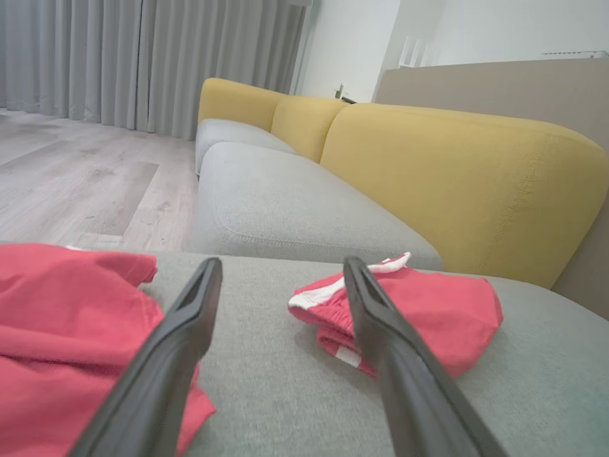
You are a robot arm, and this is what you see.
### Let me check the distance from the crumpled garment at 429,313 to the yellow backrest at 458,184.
about 2.2 feet

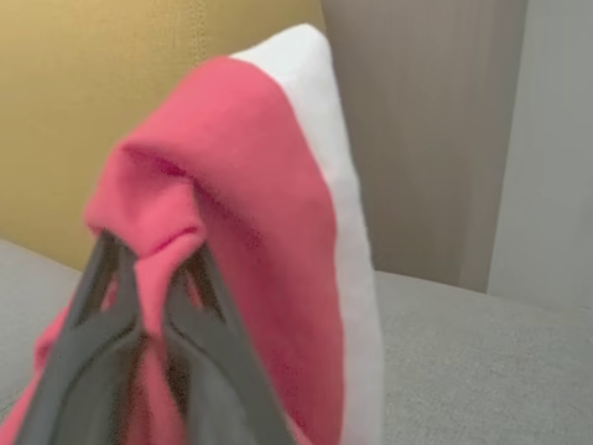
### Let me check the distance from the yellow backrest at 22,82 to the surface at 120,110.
about 0.5 feet

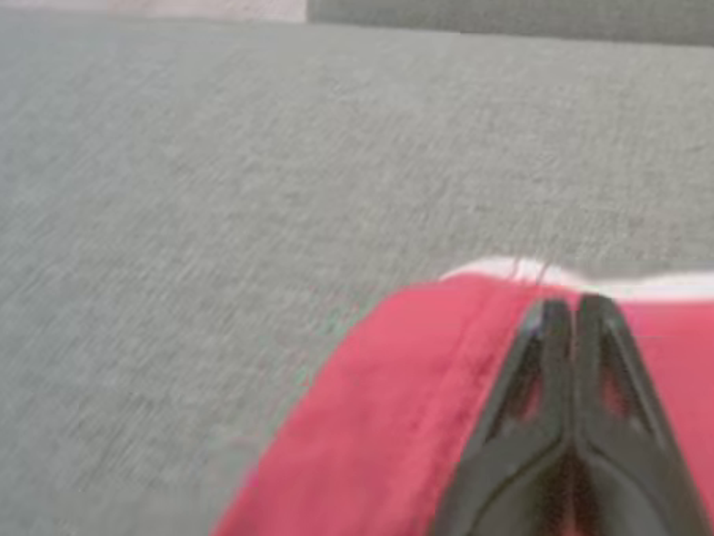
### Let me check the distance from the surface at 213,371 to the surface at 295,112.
about 0.3 feet

